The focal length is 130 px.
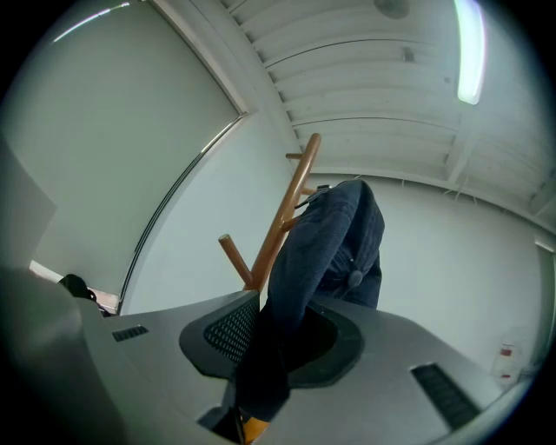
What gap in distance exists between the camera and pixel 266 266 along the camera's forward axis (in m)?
0.215

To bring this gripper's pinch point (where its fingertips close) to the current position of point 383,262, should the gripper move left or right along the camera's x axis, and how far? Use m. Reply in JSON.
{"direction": "right", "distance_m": 0.905}

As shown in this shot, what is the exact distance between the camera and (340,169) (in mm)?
1375

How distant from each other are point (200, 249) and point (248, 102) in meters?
1.330

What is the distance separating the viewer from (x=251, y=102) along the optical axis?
3.102ft

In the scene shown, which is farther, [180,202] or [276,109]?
[276,109]

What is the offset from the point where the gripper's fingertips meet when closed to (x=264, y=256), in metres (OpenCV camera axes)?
(-0.015, 0.005, 0.115)

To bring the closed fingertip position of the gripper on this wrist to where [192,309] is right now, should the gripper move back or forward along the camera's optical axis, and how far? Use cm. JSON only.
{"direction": "back", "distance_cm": 4.5}

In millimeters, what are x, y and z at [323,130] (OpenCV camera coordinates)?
(497, -998, 1203)

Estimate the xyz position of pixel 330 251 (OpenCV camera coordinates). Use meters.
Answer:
(0.038, 0.020, 0.088)

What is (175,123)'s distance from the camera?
673 millimetres

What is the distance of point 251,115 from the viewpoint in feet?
3.196

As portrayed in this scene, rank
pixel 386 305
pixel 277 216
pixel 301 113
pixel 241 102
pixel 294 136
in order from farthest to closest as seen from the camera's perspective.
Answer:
pixel 294 136
pixel 301 113
pixel 241 102
pixel 386 305
pixel 277 216

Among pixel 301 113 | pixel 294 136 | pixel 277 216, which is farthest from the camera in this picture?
pixel 294 136

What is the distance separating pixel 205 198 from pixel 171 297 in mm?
746

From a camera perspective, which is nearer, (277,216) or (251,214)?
(277,216)

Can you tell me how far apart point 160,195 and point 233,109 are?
1.000 m

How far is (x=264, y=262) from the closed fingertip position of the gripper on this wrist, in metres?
0.113

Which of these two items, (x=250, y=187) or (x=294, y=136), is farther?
(x=294, y=136)

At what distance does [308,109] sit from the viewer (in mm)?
1058

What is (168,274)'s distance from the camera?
0.681 m

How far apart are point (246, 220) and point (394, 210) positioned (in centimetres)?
145.3

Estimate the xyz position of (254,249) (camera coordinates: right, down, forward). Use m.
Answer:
(-0.232, 0.273, 1.327)

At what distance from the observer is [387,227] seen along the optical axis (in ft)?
3.349

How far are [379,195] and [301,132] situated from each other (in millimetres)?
1115

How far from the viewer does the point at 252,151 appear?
1.067 meters

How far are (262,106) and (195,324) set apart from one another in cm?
149.6
